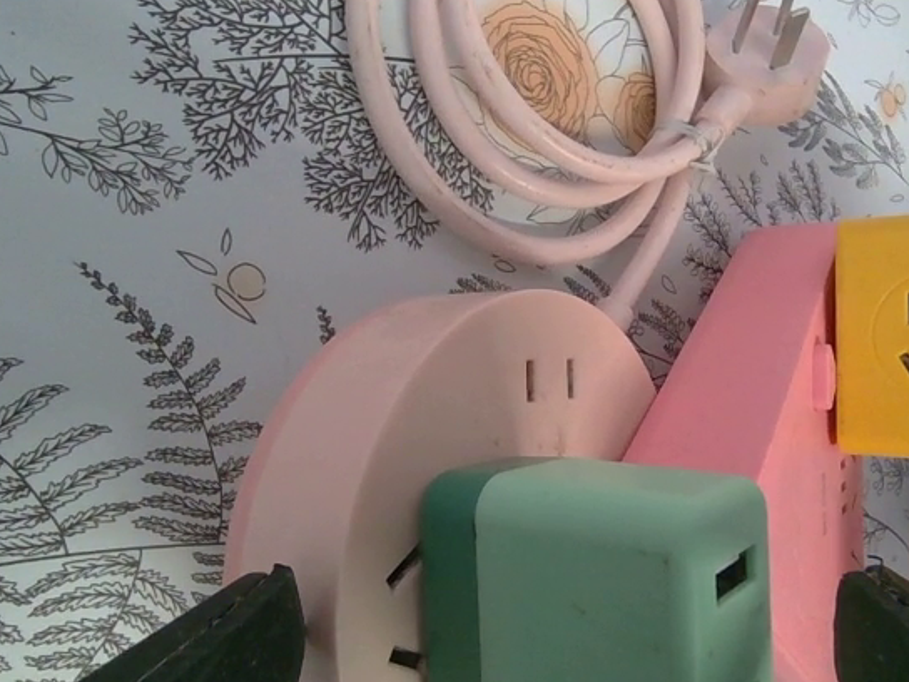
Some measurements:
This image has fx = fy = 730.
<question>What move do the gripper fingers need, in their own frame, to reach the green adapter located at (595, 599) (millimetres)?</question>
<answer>Right 3 mm / up 7 mm / back 5 mm</answer>
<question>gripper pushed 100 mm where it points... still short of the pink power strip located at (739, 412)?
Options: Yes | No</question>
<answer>No</answer>
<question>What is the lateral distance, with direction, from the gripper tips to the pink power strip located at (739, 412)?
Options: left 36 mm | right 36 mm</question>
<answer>right 36 mm</answer>
